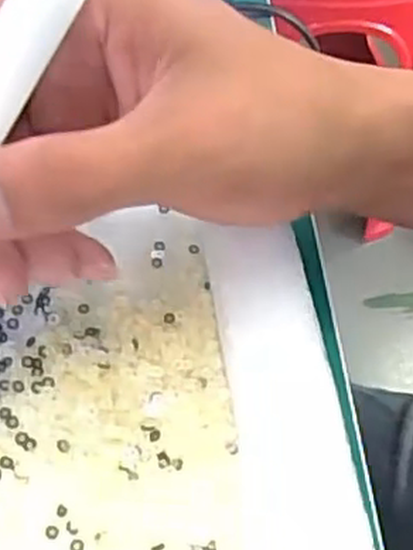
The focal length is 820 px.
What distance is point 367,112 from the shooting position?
23.5cm

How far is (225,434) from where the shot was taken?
244 millimetres

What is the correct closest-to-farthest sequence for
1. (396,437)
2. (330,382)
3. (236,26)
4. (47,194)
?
(47,194)
(236,26)
(330,382)
(396,437)

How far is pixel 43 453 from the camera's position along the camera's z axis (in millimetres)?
233

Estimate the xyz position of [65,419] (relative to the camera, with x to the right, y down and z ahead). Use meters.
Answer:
(-0.041, 0.042, 0.241)

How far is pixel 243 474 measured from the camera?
0.236m

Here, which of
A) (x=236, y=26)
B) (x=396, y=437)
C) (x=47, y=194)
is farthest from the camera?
(x=396, y=437)

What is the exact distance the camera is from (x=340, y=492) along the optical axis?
0.740 ft

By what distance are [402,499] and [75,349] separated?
28.0 centimetres

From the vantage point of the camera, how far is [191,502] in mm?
231

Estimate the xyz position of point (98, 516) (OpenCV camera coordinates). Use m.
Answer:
(-0.029, 0.065, 0.226)

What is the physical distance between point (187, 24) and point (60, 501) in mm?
132

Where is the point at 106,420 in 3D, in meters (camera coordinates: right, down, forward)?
(-0.029, 0.042, 0.242)

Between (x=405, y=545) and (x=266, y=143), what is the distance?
1.050 feet

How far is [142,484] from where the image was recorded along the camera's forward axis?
0.232 m

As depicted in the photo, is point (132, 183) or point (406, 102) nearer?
point (132, 183)

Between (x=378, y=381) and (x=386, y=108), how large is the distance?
940mm

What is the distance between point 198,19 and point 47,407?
11.8 centimetres

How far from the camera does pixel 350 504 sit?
22.3cm

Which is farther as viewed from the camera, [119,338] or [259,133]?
[119,338]

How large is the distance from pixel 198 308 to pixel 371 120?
80 millimetres

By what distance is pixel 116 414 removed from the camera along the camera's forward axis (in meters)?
0.244

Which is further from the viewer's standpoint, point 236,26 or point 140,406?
point 140,406
